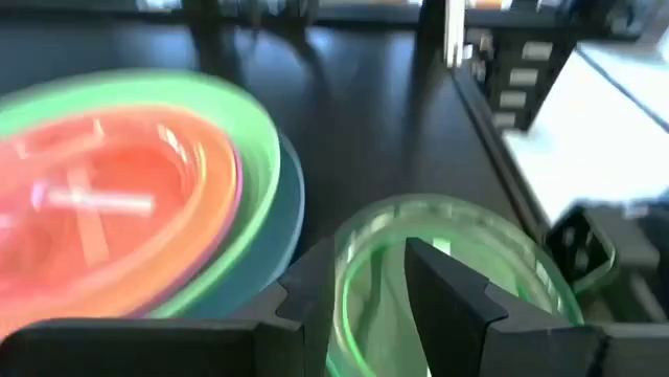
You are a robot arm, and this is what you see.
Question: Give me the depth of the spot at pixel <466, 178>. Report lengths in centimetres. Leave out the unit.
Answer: 30

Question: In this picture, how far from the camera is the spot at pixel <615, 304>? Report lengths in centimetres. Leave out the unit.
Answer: 19

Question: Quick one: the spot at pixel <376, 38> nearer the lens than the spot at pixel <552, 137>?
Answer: Yes

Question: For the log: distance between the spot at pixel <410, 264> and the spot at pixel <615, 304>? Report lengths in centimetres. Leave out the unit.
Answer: 17

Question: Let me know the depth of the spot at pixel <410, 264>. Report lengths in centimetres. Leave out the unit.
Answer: 10

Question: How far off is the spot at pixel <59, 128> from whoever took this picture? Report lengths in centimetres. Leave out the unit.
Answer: 25

